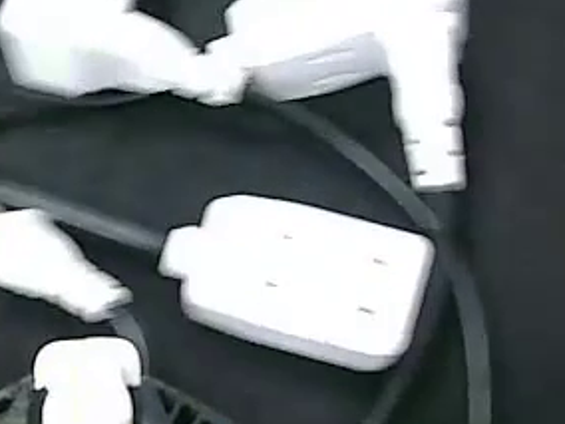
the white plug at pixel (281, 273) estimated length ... 59 mm.
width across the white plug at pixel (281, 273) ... 33 mm.
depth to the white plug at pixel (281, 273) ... 198 mm.
